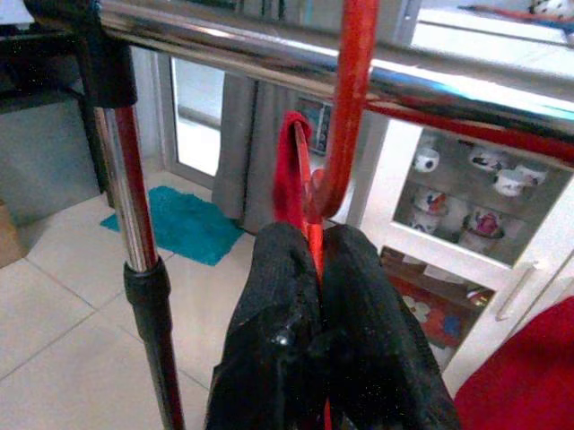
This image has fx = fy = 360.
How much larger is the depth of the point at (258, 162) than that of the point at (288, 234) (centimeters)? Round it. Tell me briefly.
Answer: Just about 97cm.
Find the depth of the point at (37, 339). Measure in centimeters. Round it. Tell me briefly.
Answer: The depth is 90cm.
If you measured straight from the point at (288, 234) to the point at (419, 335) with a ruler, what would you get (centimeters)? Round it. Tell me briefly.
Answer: Looks like 3cm.
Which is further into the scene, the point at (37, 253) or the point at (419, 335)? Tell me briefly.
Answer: I'd go with the point at (37, 253).
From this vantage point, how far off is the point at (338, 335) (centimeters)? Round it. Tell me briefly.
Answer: Roughly 6cm from the viewpoint.
